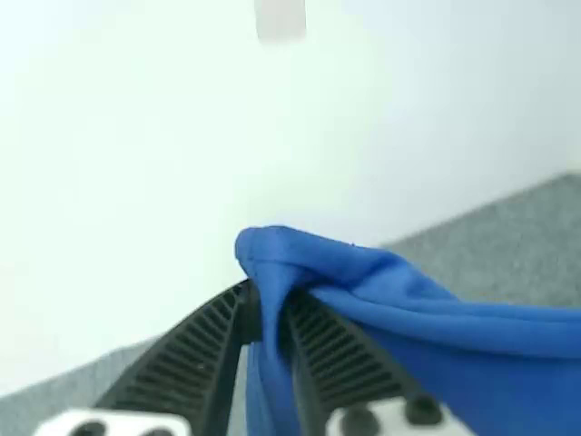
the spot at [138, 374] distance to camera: 88 millimeters
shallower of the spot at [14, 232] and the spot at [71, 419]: the spot at [71, 419]
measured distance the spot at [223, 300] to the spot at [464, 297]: 523 millimeters
